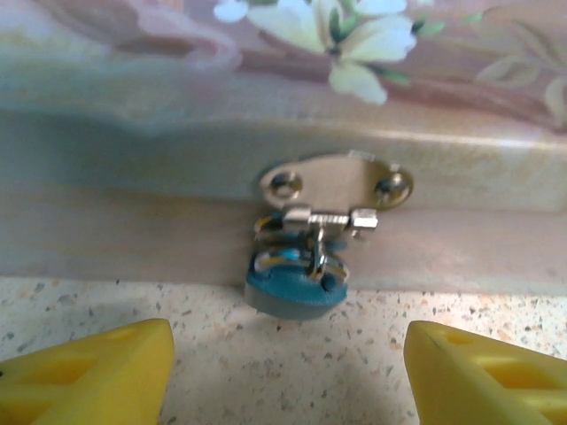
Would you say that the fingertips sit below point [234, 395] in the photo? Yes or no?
no
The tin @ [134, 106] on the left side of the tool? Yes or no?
yes
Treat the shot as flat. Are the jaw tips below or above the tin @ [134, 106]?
below
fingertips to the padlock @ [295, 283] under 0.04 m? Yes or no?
yes
